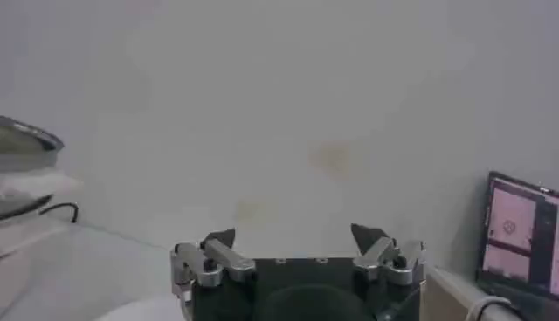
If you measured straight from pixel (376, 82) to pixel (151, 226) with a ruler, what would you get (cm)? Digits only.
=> 59.1
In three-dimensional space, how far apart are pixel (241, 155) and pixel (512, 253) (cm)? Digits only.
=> 63.2
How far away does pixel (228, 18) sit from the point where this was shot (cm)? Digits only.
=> 59.6
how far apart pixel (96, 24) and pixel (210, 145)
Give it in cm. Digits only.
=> 35.2
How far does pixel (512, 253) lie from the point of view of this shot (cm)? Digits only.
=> 61.7
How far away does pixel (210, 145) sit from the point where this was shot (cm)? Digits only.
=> 62.4
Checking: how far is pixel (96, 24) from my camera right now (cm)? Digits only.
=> 60.1
